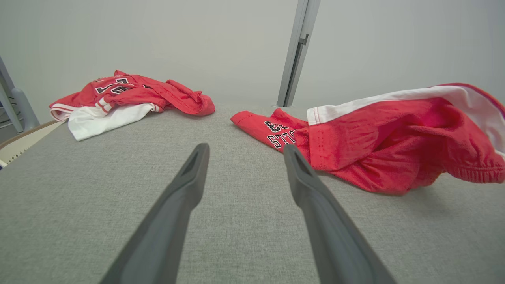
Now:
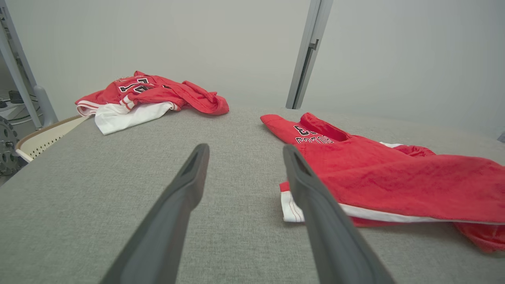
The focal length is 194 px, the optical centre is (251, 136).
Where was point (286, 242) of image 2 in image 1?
[273, 256]
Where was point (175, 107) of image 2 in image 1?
[156, 108]
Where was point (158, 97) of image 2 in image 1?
[138, 98]
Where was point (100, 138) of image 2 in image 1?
[74, 145]
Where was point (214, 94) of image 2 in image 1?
[199, 93]
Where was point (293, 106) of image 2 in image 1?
[284, 104]
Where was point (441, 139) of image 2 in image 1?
hidden
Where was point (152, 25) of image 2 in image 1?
[134, 21]
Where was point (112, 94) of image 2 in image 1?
[88, 96]
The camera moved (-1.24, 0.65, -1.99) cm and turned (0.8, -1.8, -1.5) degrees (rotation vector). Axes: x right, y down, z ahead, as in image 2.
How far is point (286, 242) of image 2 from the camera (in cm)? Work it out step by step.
In image 1: (273, 256)
Lens distortion: small
Corrected for the turn = (273, 256) rotated by (-0.8, 1.8, 1.5) degrees = (276, 261)
Parallax in y = 261 − 242 = 19 px
Pixels from centre = 261 − 136 = 125 px
Depth = (focal length × move down − pixels from centre × move ahead) / parallax = (194 × 0.65 − 125 × (-1.99)) / 19 = (126.1 − (-248.75)) / 19 = 374.85 / 19 = 19.7 cm
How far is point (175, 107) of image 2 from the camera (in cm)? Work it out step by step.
In image 1: (156, 108)
Lens distortion: small
Corrected for the turn = (156, 108) rotated by (-0.8, 1.8, 1.5) degrees = (164, 109)
Parallax in x = 164 − 175 = -11 px
Pixels from centre = 164 − 251 = -87 px
Depth = (focal length × move right − pixels from centre × move ahead) / parallax = (194 × (-1.24) − (-87) × (-1.99)) / (-11) = (-240.56 − 173.13) / (-11) = -413.69 / (-11) = 37.6 cm
